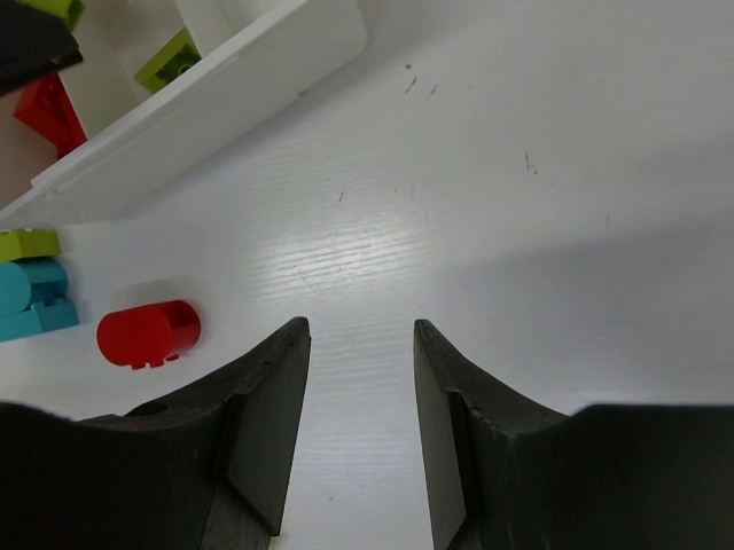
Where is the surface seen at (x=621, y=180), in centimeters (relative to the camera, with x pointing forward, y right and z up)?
(25.1, 13.7, 5.1)

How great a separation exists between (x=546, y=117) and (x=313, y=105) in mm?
143

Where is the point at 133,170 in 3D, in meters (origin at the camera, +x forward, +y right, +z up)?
(0.271, -0.148, 0.062)

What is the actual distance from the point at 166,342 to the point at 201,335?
3.1 cm

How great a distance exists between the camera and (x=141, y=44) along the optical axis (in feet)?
1.038

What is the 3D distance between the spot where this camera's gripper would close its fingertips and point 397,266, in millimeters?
141

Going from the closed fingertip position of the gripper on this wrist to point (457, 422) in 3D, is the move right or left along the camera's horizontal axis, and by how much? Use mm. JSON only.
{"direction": "right", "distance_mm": 18}

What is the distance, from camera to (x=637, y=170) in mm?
249

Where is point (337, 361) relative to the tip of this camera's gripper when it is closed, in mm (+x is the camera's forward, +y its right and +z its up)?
(154, -21, -41)

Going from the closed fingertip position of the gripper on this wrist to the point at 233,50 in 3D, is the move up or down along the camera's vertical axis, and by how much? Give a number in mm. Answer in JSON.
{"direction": "up", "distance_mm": 119}

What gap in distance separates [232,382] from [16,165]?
1.019ft

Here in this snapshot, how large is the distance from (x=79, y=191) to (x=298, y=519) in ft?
0.861

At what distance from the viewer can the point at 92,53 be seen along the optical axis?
0.292 meters

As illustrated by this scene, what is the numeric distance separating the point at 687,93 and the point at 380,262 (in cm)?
19.5

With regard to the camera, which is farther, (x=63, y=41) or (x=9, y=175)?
(x=9, y=175)

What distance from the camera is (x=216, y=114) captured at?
255 millimetres

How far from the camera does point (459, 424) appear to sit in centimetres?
6.9

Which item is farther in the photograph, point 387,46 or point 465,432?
point 387,46

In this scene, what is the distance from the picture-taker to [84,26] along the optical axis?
0.298 meters

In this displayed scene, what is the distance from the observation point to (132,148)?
0.797ft

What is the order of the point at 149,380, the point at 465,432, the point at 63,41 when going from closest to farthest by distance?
1. the point at 465,432
2. the point at 63,41
3. the point at 149,380

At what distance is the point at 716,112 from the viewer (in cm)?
23.7

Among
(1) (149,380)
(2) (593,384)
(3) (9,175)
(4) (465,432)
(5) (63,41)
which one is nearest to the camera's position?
(4) (465,432)

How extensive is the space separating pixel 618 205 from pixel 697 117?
60 mm

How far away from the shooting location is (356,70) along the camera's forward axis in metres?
0.280

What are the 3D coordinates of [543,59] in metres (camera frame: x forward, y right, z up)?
(0.255, 0.095, 0.121)

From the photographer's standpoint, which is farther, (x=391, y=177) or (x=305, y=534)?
(x=305, y=534)
